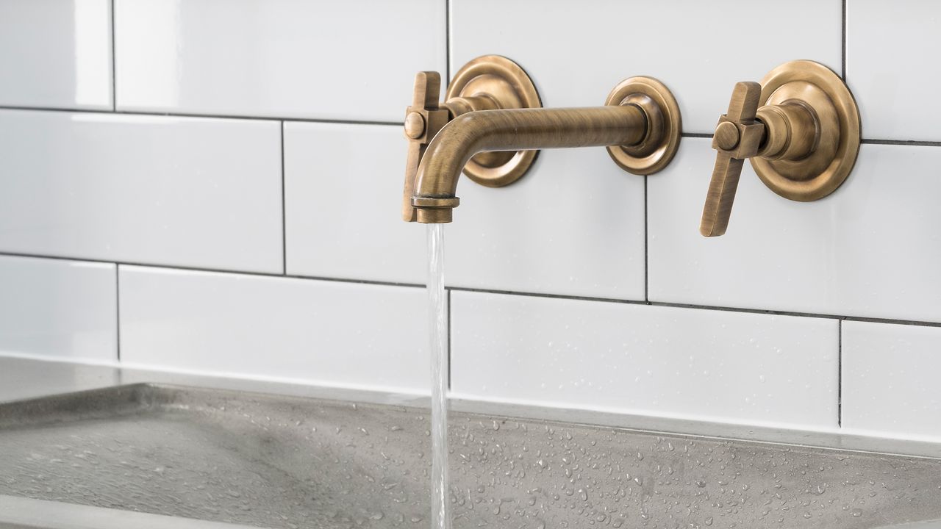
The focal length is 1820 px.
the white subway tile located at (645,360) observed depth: 35.6 in
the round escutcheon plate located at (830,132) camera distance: 32.9 in
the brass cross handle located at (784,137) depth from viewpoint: 32.1 in
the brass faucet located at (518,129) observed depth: 31.4 in
